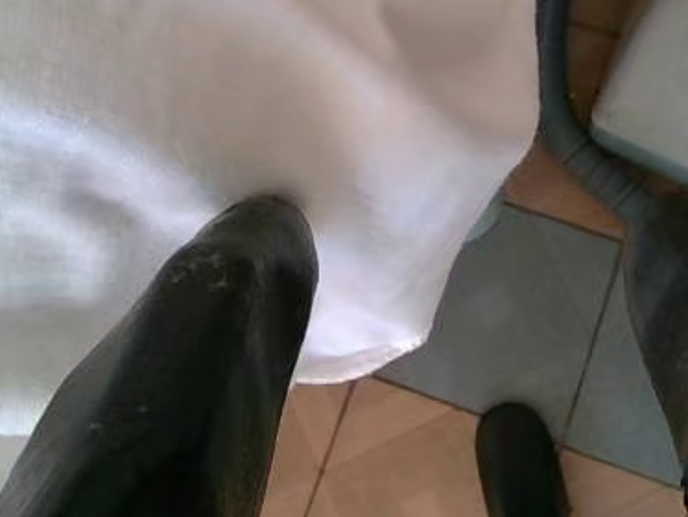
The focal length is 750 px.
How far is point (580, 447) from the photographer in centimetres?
66.6

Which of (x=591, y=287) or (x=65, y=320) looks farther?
(x=591, y=287)

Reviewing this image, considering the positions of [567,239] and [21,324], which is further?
[567,239]

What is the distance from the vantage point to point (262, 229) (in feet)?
0.265

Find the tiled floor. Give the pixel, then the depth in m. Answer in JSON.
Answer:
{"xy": [379, 469], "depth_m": 0.693}

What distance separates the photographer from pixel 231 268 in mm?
76

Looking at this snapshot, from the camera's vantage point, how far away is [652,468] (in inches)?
25.66

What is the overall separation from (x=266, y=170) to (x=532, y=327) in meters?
0.609

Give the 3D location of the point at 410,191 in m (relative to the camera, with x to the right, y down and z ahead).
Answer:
(0.011, -0.011, 0.123)

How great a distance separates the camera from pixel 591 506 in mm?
662

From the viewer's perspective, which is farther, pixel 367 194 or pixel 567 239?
pixel 567 239

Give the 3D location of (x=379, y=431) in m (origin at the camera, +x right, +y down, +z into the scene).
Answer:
(0.034, 0.155, 0.695)

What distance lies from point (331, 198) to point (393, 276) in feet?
0.088

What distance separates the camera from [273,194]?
0.351 ft

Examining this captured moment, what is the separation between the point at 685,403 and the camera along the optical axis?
0.080 meters

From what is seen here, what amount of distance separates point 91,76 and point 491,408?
2.093 feet

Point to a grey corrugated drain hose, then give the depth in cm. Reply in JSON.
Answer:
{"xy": [563, 26], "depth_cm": 69.1}

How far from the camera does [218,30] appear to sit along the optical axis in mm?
93
